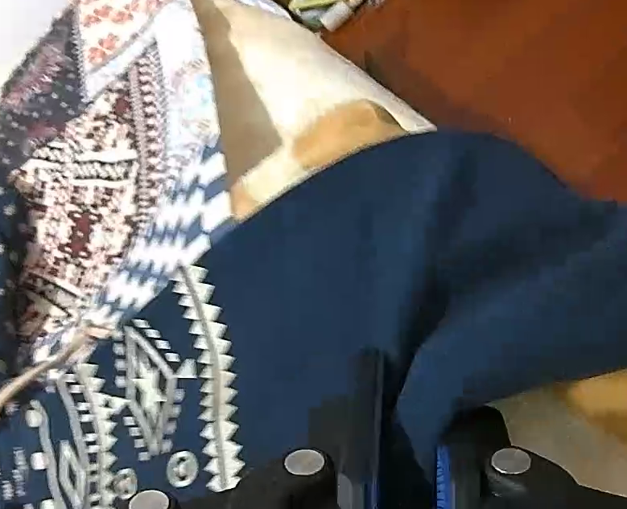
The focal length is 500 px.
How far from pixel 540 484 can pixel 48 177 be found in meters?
0.438

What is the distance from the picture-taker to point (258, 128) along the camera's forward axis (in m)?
0.260

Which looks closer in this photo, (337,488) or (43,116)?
(337,488)

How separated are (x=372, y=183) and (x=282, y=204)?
1.22 inches

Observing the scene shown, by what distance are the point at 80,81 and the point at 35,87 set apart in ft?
0.218

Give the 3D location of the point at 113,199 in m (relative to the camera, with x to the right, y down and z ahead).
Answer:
(-0.141, -0.037, 0.328)

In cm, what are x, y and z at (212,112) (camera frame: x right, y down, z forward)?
(-5.3, -7.2, 24.3)

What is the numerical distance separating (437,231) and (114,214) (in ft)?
0.835

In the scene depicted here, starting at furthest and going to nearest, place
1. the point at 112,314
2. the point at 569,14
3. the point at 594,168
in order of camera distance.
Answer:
the point at 569,14 > the point at 594,168 > the point at 112,314

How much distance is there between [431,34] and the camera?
0.882 metres

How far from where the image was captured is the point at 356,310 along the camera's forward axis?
0.442ft

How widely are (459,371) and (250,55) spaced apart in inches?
11.44

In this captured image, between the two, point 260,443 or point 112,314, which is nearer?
point 260,443

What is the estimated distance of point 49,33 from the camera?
0.510 meters

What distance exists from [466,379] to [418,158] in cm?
8.2

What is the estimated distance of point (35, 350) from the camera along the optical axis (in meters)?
0.289

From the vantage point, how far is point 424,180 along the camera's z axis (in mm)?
148

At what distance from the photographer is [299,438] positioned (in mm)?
122

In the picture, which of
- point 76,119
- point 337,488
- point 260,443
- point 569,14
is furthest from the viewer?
point 569,14

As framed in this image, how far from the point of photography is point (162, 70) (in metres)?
0.346

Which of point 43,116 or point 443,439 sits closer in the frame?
point 443,439

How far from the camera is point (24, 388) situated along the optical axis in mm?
210

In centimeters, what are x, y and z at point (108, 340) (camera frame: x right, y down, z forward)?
(-7.8, 3.2, 17.4)
